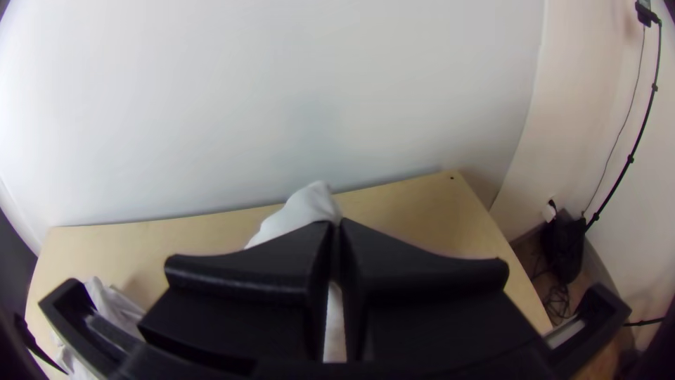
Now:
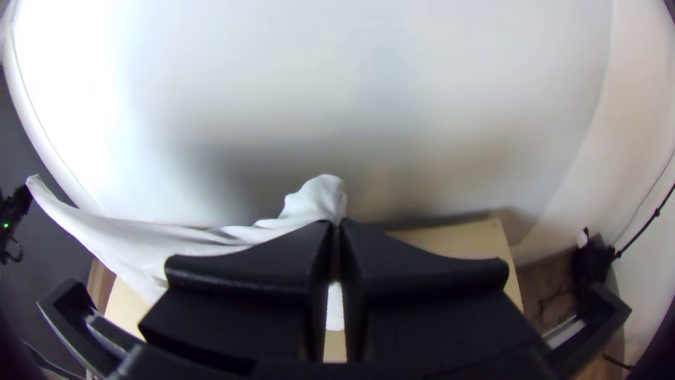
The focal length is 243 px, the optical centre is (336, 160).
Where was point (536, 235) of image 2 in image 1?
[501, 207]
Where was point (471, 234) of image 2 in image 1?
[421, 189]
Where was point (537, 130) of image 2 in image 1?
[478, 43]
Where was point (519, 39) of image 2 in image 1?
out of view
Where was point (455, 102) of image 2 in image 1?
out of view
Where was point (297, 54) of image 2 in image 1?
out of view
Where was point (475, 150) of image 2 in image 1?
[403, 64]
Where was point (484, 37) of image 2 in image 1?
out of view
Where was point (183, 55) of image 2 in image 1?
out of view
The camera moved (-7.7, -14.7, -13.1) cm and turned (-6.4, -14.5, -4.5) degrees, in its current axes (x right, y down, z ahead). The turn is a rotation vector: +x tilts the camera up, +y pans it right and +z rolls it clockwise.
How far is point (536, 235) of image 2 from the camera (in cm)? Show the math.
Match in image 1: (501, 207)
Lens distortion: too large to triangulate
Depth by eye ~ 66.9 cm
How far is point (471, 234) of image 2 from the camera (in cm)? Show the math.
Match in image 1: (421, 189)
Lens distortion: too large to triangulate
Depth by eye ~ 47.0 cm
